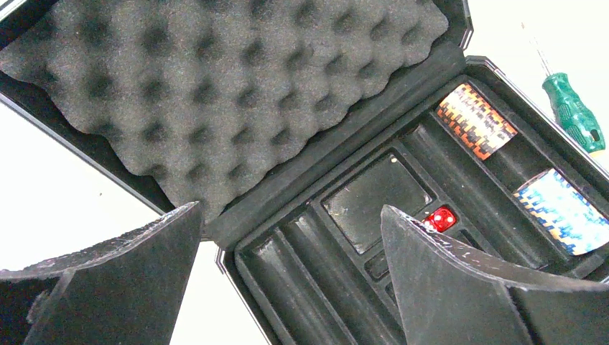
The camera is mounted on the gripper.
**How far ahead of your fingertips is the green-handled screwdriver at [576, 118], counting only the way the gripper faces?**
Along the gripper's pointing direction, the green-handled screwdriver at [576, 118] lies ahead of the fingertips by 0.146 metres.

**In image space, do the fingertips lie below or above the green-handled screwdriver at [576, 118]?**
In the picture, the fingertips are below the green-handled screwdriver at [576, 118].

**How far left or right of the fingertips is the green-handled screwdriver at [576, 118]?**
The TCP must translate sideways to align with the green-handled screwdriver at [576, 118], by 0.263 metres right.

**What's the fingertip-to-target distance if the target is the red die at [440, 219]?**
The separation between the fingertips and the red die at [440, 219] measures 0.196 metres.

